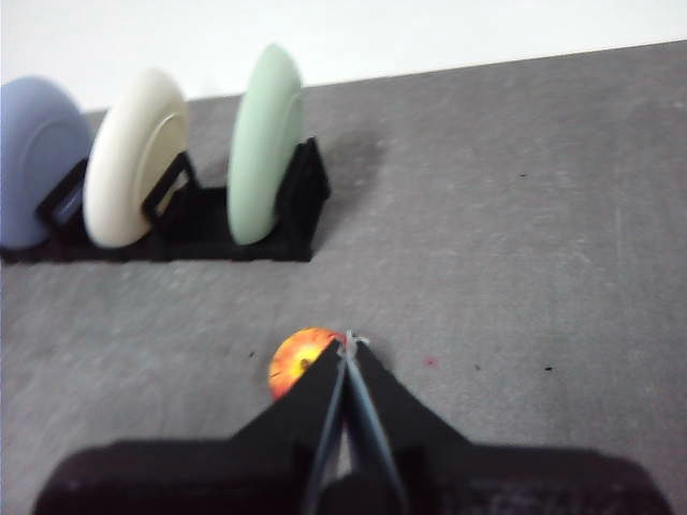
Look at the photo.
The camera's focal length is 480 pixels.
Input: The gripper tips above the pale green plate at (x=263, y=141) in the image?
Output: No.
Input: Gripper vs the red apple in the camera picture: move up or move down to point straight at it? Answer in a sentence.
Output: Shift down, then it points at the red apple.
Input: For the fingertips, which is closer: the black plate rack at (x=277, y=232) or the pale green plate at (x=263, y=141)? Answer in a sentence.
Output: The pale green plate — that one's closer.
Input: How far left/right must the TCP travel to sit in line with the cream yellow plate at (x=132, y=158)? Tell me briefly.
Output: Best guess: 19.9cm left.
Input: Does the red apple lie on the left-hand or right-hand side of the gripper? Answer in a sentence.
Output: I'm going with left.
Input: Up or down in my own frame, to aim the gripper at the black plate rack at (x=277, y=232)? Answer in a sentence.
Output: The gripper should go down.
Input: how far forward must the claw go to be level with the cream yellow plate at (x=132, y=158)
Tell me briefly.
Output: Approximately 33.1cm.
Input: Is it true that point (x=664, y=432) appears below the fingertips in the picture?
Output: Yes.
